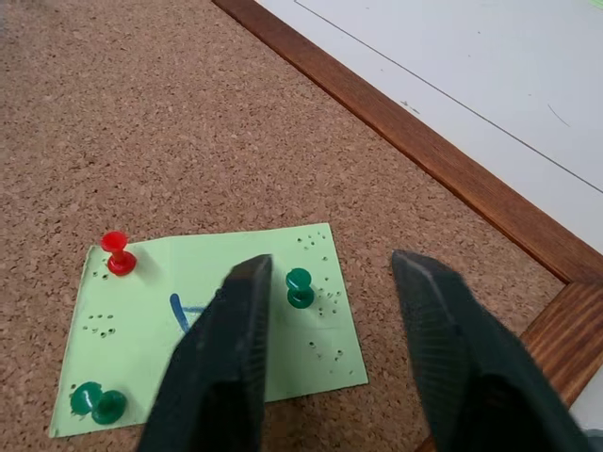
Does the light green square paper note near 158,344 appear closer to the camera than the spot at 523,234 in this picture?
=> yes
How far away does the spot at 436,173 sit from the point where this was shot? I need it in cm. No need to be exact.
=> It's about 14 centimeters away.
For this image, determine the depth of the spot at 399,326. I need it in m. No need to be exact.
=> Approximately 0.11 meters.
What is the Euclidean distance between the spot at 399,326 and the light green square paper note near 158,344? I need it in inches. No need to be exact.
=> ~3 inches
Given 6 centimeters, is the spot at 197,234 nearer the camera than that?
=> no
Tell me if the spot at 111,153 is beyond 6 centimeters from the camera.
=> yes
